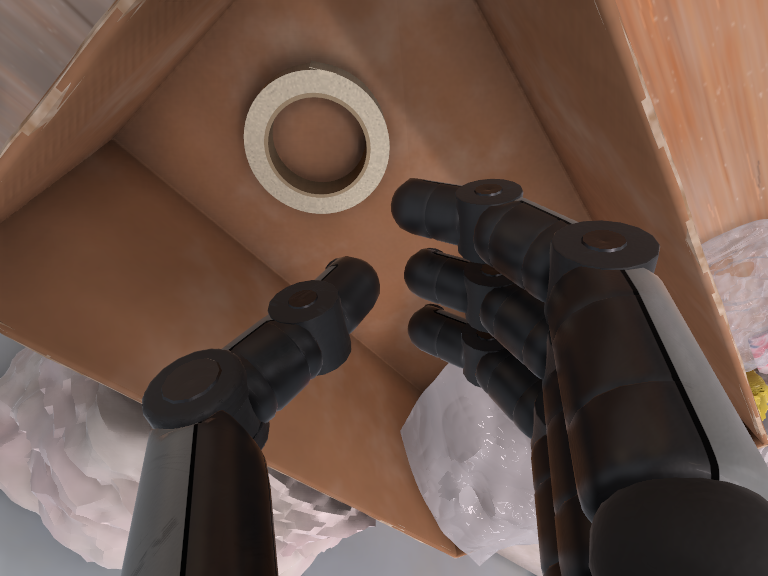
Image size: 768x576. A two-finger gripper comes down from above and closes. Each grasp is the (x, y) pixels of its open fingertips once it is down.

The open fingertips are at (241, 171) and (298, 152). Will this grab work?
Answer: Yes

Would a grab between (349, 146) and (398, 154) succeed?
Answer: Yes

